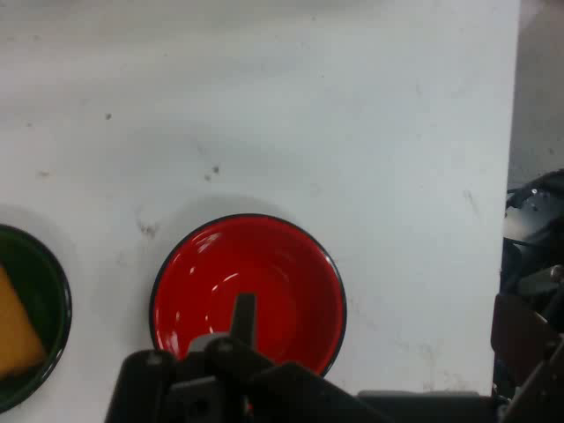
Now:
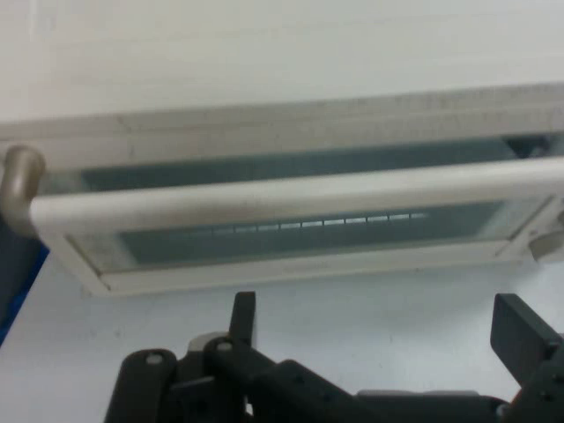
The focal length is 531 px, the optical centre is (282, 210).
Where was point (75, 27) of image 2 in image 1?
out of view
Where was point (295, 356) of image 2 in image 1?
[217, 39]
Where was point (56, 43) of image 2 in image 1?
out of view
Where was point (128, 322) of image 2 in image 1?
[44, 23]
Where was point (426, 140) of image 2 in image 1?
out of view
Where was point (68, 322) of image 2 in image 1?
out of view
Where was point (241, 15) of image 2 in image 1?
out of view
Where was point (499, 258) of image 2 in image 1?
out of view
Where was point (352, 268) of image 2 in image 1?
out of view
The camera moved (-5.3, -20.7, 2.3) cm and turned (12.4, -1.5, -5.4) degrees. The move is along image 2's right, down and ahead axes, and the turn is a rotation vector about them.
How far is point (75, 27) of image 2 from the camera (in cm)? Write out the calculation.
Same point in image 1: out of view, so can't triangulate
Depth ≈ 32.3 cm
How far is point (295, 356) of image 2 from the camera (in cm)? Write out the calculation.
Same point in image 1: (217, 39)
Lens distortion: small
Corrected for the turn = (217, 39) rotated by (-12.4, 1.5, 5.4) degrees = (244, 155)
Shift in y = 155 − 356 = -201 px
Pixels from centre = 155 − 210 = -55 px
Depth = (focal length × move down − pixels from centre × move ahead) / shift = (531 × (-20.7) − (-55) × 2.3) / (-201) = (-10991.7 − (-126.5)) / (-201) = -10865.2 / (-201) = 54.1 cm
